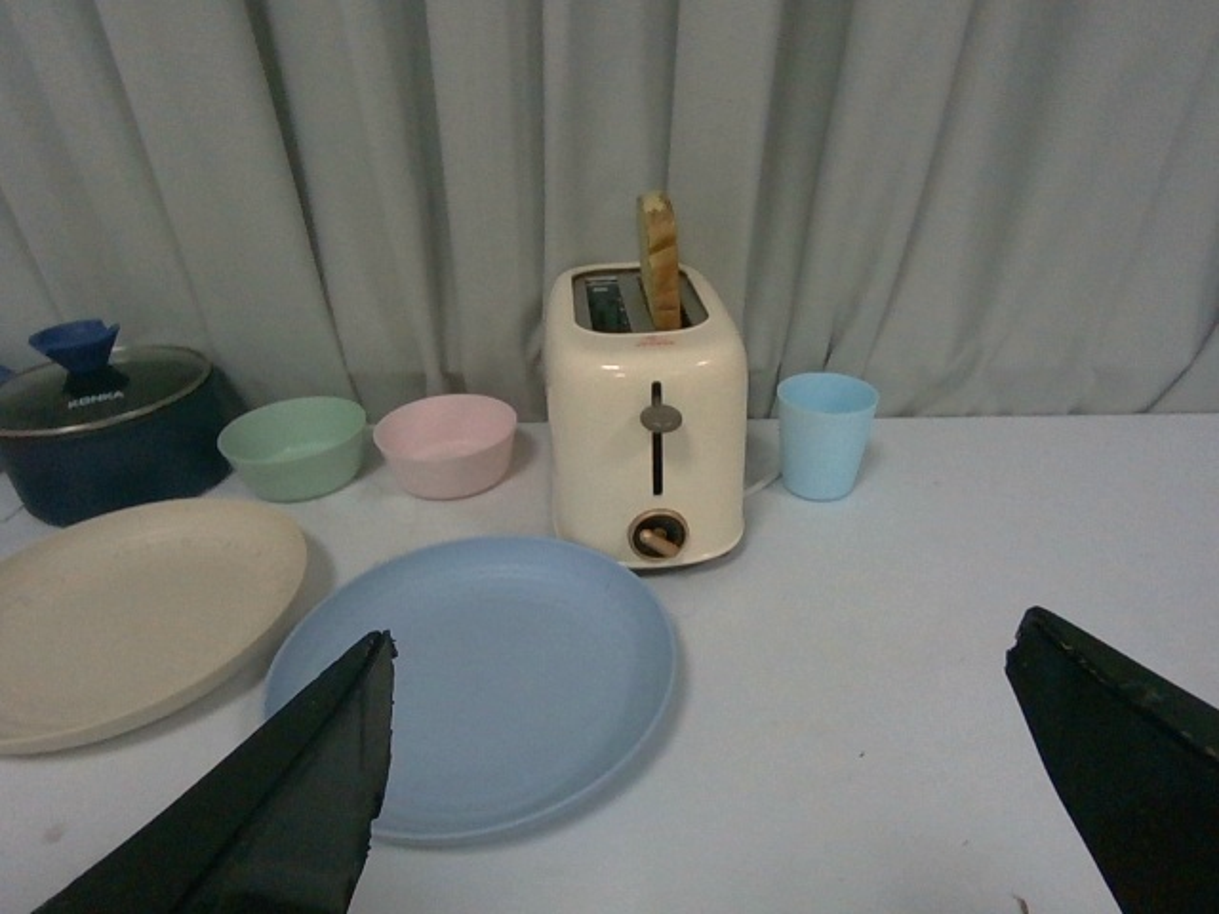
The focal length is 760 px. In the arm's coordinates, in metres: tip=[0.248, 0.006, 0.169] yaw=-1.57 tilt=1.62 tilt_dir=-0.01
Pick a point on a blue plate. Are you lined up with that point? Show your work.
Blue plate: pixel (536, 667)
Going straight down, the gripper lands: below the picture
Gap right in the picture: about -0.059 m
Gap up in the picture: about 0.263 m
Picture right, in the arm's axes = (cos(yaw), sin(yaw)) = (cos(-1.57), sin(-1.57)) = (0.001, -1.000)
Picture up, in the arm's axes = (-sin(yaw), cos(yaw)) = (1.000, 0.001)
Move = gap right * picture right + gap up * picture up = -0.059 * (0.001, -1.000) + 0.263 * (1.000, 0.001) = (0.263, 0.059) m
Goal = tip + move = (0.248, 0.006) + (0.263, 0.059) = (0.511, 0.065) m
Length of the move = sqrt(0.263^2 + 0.059^2) = 0.270 m
Lined up (within 0.02 m)? 0.270 >= 0.02, so no
